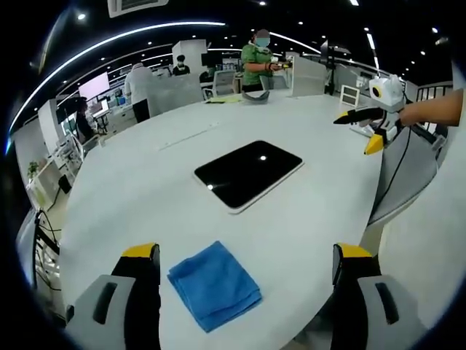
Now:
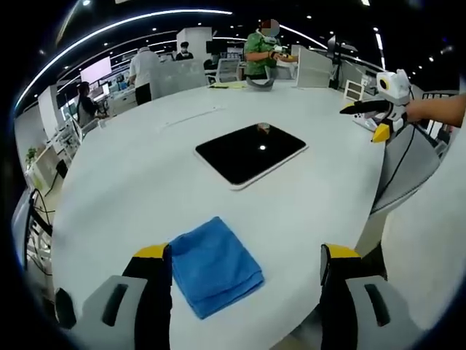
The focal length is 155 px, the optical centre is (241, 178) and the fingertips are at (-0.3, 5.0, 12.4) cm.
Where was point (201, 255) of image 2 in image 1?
[204, 276]
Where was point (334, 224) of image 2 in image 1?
[329, 238]
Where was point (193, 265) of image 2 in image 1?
[197, 286]
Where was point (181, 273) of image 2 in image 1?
[187, 293]
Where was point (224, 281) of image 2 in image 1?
[226, 299]
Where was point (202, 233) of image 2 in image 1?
[204, 257]
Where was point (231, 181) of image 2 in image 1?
[229, 205]
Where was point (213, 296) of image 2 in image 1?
[217, 313]
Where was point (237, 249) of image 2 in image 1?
[236, 270]
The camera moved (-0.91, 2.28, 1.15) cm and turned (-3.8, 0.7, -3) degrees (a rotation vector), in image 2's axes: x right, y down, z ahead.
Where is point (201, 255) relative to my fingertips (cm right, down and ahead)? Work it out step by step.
In image 1: (204, 276)
Lens distortion: too large to triangulate
Depth by eye: about 16.6 cm
Right of the camera: about -4.8 cm
Down from the camera: about 9.3 cm
From the fingertips = (right, down, depth) - fingertips = (-4.8, 9.3, 16.6) - (-0.3, 5.0, 12.4) = (-4.5, 4.3, 4.2) cm
Is that point where the fingertips would close? no
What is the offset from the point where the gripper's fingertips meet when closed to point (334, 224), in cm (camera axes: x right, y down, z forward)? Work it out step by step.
In image 1: (329, 238)
Lens distortion: large, but it has little effect on this depth
With the camera's turn undone = (329, 238) rotated by (3.8, -0.7, 3) degrees = (322, 230)
Parallax in x = 322 - 334 = -12 px
Pixels from centre = 322 - 241 = 81 px
Depth = (focal length * move right - pixels from centre * move ahead) / parallax = (155 * (-0.91) - 81 * 1.15) / (-12) = (-141.05 - 93.15) / (-12) = -234.2 / (-12) = 19.5 cm
Right of the camera: about 14.0 cm
Down from the camera: about 7.0 cm
From the fingertips = (right, down, depth) - fingertips = (14.0, 7.0, 19.5) - (-0.3, 5.0, 12.4) = (14.3, 2.0, 7.1) cm
Is that point where the fingertips would close? no
